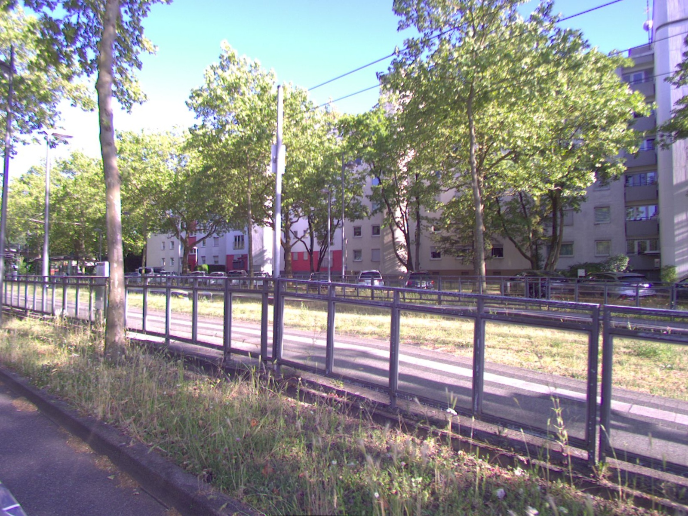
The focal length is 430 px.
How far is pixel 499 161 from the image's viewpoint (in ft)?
89.5

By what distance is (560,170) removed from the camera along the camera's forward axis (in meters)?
23.1

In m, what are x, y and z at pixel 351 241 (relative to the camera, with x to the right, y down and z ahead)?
(0.86, -1.89, 51.43)

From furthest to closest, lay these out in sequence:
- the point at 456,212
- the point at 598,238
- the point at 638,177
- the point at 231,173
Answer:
1. the point at 638,177
2. the point at 598,238
3. the point at 456,212
4. the point at 231,173

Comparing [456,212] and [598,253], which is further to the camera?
[598,253]

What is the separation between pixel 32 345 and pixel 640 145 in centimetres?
2333

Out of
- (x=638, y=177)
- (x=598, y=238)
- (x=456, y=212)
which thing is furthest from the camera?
(x=638, y=177)

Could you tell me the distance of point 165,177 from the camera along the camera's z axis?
1248 inches

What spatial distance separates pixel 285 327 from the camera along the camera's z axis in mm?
10737

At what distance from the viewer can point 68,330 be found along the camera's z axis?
25.2ft

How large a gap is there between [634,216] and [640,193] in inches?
184

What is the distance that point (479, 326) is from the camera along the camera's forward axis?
10.7 metres

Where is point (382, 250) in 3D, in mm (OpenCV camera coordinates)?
(3863, -736, 44419)

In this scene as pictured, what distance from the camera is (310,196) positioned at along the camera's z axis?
84.5 feet

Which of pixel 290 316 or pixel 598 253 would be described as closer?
pixel 290 316

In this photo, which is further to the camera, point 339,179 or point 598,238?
point 598,238

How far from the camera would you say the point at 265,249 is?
53392 millimetres

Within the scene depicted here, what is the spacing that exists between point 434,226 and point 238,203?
1870 cm

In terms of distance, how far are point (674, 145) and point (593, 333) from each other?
30257 mm

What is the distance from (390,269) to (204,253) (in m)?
34.6

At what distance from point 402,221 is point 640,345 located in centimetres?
2994

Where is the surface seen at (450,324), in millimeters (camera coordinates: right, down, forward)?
(2668, 1644, 11034)

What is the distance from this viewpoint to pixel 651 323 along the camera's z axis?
33.5 feet
